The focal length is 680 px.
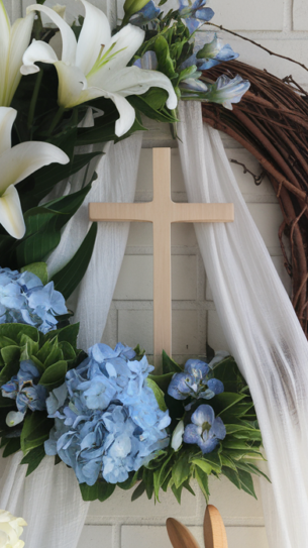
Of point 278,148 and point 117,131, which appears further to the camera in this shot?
point 278,148

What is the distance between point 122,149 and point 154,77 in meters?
0.16

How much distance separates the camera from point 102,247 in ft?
3.60

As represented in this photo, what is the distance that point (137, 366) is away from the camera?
92 centimetres

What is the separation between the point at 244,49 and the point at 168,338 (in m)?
0.50

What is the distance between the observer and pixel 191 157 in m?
1.14

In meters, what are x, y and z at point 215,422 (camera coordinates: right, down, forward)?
(0.09, 0.22, 0.98)

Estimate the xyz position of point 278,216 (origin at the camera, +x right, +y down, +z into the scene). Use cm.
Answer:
(21, -9, 118)

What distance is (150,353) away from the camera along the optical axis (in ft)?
3.66

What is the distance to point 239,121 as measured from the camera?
3.76ft

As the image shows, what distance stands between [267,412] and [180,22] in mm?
596

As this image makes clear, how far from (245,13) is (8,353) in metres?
0.70

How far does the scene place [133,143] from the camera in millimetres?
1143

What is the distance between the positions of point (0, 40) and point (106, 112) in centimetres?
19

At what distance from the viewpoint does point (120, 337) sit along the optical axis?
1.13m

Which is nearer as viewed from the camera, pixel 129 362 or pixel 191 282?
pixel 129 362

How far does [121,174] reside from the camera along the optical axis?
1.13 m

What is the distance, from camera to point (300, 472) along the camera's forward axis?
0.99 meters

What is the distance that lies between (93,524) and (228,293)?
440mm

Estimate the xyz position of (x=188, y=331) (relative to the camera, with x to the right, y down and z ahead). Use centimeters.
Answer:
(6, 10, 115)

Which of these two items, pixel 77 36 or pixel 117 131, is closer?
pixel 117 131
